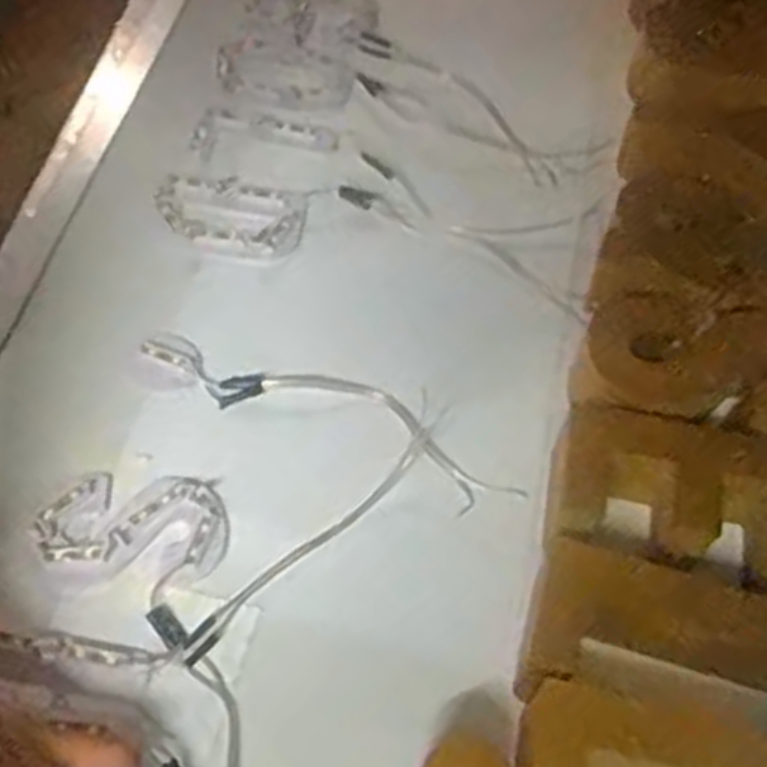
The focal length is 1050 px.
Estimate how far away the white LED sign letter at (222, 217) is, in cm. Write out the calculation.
Edges: (154, 201), (303, 231)
True size: about 8.2 cm
Apparent size = sqrt((303 - 154)^2 + (231 - 201)^2) = 152 px
Depth = focal length * true size / apparent size = 1050 * 8.2 / 152 = 56.6 cm
